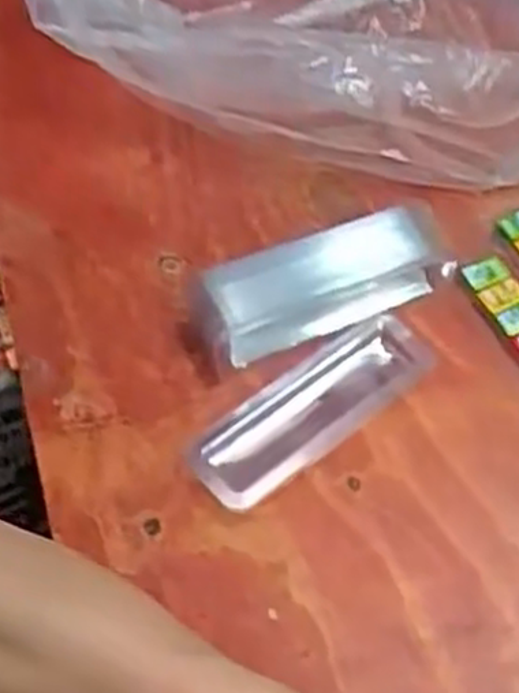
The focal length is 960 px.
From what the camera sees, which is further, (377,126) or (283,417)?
(377,126)

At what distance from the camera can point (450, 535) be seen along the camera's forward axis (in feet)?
1.51

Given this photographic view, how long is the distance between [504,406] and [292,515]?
12.9 centimetres

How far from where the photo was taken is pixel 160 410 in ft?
1.68

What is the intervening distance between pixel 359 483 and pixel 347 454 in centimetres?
1.7

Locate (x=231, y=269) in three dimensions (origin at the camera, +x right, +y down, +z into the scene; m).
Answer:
(-0.013, -0.037, 0.513)

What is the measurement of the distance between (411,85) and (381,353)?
15.2 centimetres

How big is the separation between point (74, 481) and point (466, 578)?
0.660 ft

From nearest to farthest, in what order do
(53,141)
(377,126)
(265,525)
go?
(265,525) → (377,126) → (53,141)

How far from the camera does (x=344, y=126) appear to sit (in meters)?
0.57

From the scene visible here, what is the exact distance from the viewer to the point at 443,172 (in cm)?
58.0

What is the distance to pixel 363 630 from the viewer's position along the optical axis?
433 mm

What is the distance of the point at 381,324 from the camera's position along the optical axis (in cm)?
52.9

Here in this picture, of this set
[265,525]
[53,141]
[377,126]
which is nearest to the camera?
[265,525]

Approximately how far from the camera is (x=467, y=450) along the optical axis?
0.49 m

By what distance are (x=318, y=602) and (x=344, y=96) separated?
285 millimetres

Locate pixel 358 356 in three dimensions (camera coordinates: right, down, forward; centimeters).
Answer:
(5.4, 0.6, 52.1)

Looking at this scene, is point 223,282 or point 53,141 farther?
point 53,141

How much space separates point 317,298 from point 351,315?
0.070 feet

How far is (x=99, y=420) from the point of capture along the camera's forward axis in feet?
1.67

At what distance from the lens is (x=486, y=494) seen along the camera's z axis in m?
0.47

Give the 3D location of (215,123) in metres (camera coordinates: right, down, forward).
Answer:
(-0.022, -0.123, 0.584)
